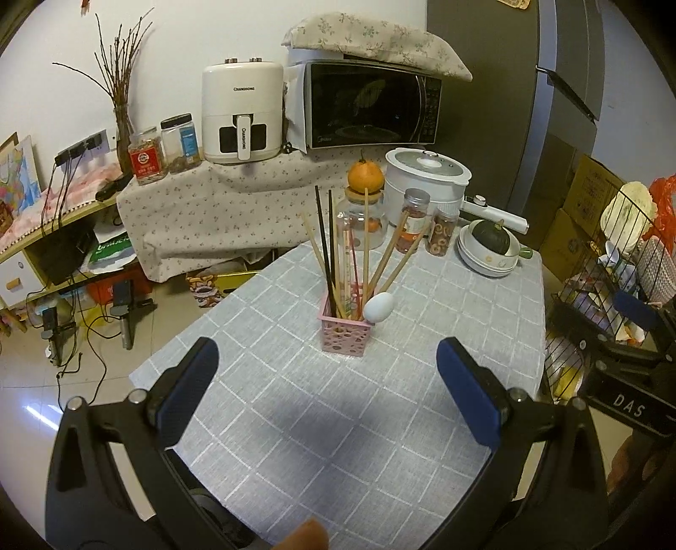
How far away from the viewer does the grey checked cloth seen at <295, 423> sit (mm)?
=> 316 mm.
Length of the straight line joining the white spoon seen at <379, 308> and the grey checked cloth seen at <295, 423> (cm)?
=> 20.2 cm.
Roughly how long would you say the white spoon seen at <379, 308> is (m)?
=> 0.047 m.
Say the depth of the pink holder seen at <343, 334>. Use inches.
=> 14.5 in.
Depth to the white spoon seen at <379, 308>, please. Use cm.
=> 30.1 cm.
